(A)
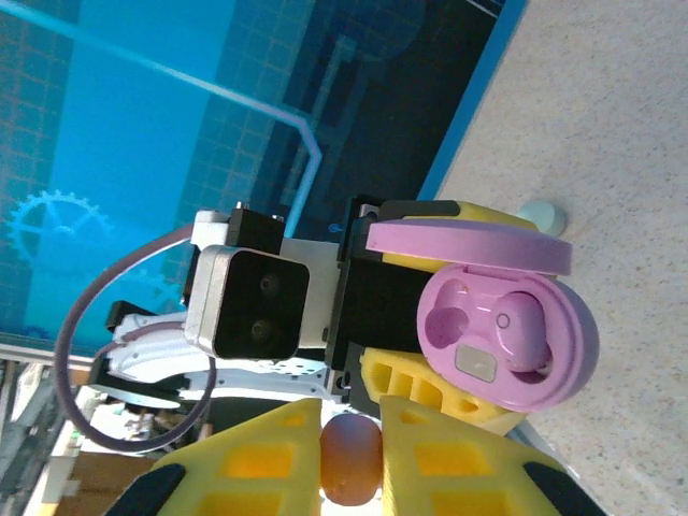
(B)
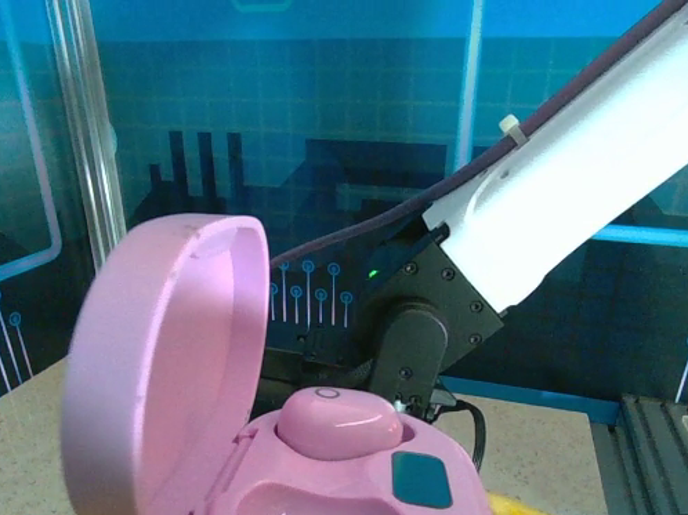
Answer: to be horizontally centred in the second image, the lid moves right.
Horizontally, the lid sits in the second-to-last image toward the right.
